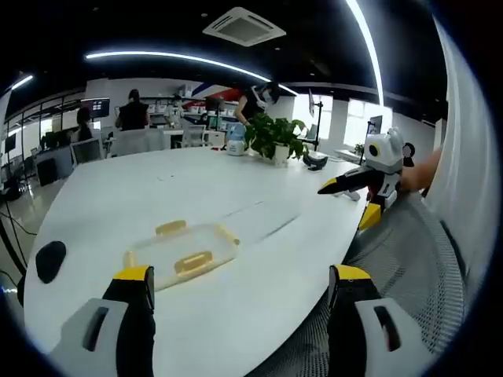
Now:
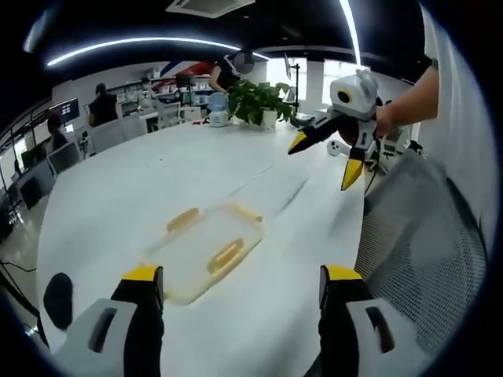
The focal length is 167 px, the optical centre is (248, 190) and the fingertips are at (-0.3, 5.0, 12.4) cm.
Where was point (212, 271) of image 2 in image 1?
[179, 271]
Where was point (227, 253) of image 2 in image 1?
[194, 259]
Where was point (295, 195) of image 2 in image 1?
[280, 228]
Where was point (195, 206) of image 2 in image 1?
[183, 219]
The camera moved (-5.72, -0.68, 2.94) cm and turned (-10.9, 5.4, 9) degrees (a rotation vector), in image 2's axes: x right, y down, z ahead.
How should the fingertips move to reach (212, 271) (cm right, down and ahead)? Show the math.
Match in image 1: (179, 271)
Lens distortion: too large to triangulate
Depth: about 17.7 cm
Right of the camera: about -4.3 cm
Down from the camera: about 9.5 cm
From the fingertips = (right, down, depth) - fingertips = (-4.3, 9.5, 17.7) - (-0.3, 5.0, 12.4) = (-4.0, 4.5, 5.3) cm
Between the fingers? no
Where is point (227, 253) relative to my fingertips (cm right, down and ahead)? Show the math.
Match in image 1: (194, 259)
Lens distortion: too large to triangulate
Depth: about 18.7 cm
Right of the camera: about -2.5 cm
Down from the camera: about 7.4 cm
From the fingertips = (right, down, depth) - fingertips = (-2.5, 7.4, 18.7) - (-0.3, 5.0, 12.4) = (-2.2, 2.4, 6.3) cm
Between the fingers? no
